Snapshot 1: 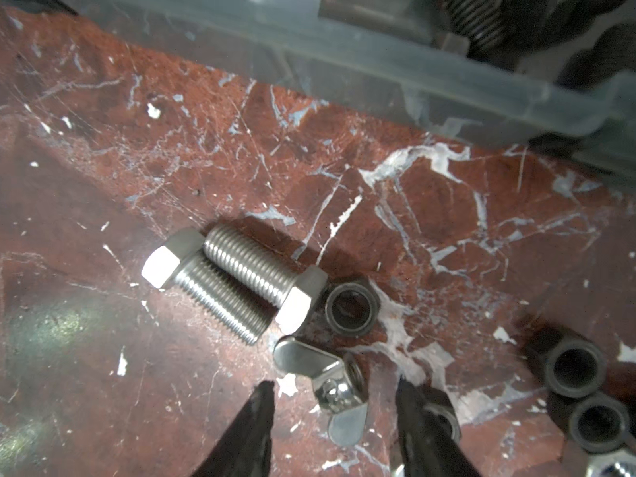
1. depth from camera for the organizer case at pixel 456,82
58 millimeters.
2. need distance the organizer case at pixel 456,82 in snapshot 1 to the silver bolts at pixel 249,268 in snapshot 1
85 millimeters.
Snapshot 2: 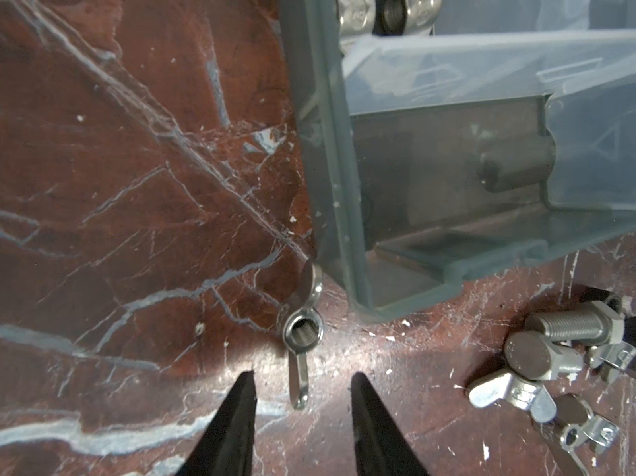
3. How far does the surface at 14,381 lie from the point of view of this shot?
92 millimeters.
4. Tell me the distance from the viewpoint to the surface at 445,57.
71 millimeters.
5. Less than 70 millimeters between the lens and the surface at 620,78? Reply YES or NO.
NO.
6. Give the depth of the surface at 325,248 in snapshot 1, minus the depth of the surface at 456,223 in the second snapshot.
-31 millimeters.
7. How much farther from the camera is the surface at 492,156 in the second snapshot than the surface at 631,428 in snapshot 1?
53 millimeters.
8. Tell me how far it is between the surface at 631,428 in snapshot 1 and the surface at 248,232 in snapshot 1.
166 millimeters.
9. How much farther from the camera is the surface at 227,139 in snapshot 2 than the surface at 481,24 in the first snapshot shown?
23 millimeters.
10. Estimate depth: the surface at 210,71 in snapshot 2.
102 millimeters.
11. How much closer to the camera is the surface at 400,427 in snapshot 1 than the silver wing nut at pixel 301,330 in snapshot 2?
26 millimeters.
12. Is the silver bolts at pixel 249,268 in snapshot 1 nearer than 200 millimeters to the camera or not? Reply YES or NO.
YES.
